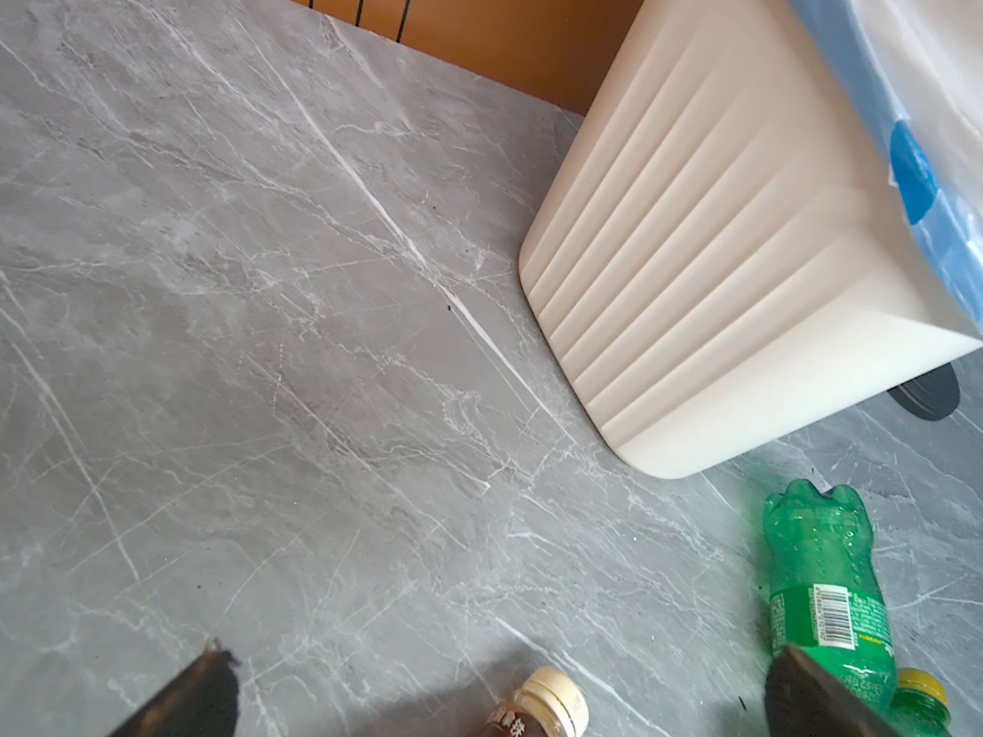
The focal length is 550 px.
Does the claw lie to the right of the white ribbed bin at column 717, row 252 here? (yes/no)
no
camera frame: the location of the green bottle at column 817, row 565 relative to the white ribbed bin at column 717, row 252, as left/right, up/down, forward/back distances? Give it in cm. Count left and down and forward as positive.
-9.0, 15.8, 7.9
